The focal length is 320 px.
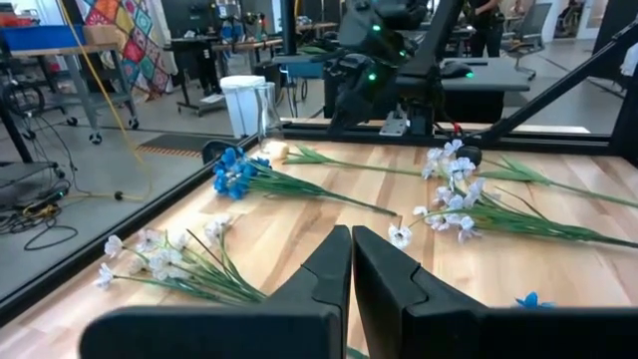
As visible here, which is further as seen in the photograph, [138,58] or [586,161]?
[138,58]

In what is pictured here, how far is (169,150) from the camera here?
316.3 centimetres

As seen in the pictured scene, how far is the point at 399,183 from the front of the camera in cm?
53.8

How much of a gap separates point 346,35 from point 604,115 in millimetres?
3705

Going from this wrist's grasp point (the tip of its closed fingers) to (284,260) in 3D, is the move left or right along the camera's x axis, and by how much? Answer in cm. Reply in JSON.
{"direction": "left", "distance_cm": 5.4}

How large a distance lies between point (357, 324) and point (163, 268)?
21.3 cm

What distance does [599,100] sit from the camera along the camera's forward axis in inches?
136.38

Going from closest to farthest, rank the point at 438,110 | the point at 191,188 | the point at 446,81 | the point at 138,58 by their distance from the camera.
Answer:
the point at 191,188 → the point at 438,110 → the point at 446,81 → the point at 138,58

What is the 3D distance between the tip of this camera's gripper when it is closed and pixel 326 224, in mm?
337

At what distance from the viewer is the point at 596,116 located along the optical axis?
3022mm

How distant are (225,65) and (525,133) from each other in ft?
15.38

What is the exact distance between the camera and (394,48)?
50.1cm

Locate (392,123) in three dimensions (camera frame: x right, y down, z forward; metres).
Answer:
(0.166, -0.141, 0.764)

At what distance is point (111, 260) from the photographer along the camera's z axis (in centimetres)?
39.7

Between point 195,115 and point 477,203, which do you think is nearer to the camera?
point 477,203

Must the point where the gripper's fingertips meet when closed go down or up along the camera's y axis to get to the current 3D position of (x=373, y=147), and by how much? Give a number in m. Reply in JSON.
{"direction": "up", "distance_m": 0.095}

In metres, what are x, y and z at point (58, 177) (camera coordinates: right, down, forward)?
(-2.188, -0.046, 2.648)

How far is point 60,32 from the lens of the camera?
2987 millimetres

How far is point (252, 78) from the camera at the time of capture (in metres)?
3.16

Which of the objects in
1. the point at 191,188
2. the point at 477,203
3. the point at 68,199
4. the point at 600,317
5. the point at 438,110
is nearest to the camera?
the point at 600,317

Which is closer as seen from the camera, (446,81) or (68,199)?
(446,81)

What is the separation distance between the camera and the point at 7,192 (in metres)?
2.45

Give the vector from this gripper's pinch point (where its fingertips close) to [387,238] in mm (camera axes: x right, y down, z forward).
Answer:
(73, 52, 299)

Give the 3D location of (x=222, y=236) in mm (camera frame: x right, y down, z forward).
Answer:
(-130, 71, 423)

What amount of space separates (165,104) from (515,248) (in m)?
5.39

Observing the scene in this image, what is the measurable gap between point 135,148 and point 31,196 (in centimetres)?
101.2

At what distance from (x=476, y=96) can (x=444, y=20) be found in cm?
41.2
